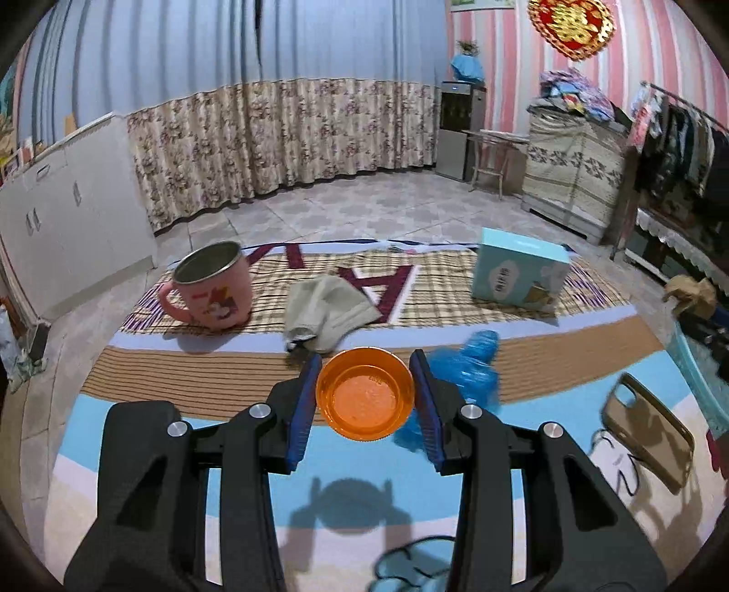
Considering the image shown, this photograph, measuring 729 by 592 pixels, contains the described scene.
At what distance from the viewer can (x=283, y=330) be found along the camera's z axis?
244 millimetres

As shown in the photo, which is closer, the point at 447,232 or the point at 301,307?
the point at 301,307

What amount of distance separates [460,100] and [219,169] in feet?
7.236

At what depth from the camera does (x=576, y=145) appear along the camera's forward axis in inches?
52.08

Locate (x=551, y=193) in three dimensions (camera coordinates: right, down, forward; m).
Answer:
(1.378, -0.708, 1.655)

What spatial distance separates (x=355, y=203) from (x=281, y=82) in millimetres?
1144

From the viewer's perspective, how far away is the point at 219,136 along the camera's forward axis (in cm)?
160.6

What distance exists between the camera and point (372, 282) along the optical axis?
1.068ft

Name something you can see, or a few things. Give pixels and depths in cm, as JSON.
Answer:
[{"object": "box", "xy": [517, 276], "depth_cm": 27.0}, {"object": "mat", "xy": [240, 497], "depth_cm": 4.2}, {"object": "orange lid", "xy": [365, 393], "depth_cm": 10.5}, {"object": "pink mug", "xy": [212, 285], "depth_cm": 21.8}, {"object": "mask", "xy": [326, 312], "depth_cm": 24.9}]

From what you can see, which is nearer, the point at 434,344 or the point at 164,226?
the point at 434,344

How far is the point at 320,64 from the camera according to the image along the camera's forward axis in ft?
5.561

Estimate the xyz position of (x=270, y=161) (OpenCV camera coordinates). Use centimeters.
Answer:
(-72.5, -99.3, 194.5)

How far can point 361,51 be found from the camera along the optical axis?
176.8cm

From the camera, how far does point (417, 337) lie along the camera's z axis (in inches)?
10.02

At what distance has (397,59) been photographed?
1.944m

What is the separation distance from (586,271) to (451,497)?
40.1 cm

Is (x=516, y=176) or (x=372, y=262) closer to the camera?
(x=372, y=262)

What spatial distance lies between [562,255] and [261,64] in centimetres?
222.0
